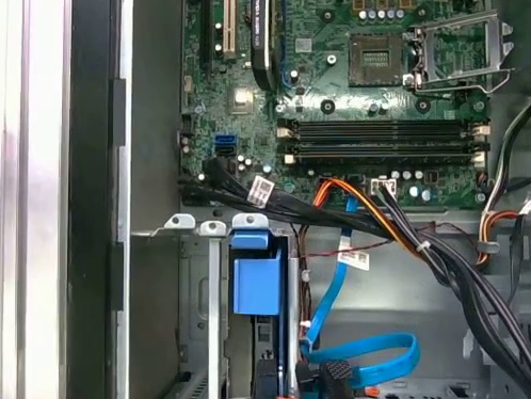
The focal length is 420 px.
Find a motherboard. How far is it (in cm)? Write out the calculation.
Pixel: (331, 64)
Opposite edges: (183, 78), (482, 82)
Size in the image = √((482 - 183)² + (82 - 78)²) = 299 px
Real size ≈ 23.3 cm
Distance = focal length · real size / size in the image = 420 · 23.3 / 299 = 32.7 cm
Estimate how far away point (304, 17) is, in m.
0.345
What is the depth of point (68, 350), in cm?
19.0
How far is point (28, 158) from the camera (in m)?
0.380
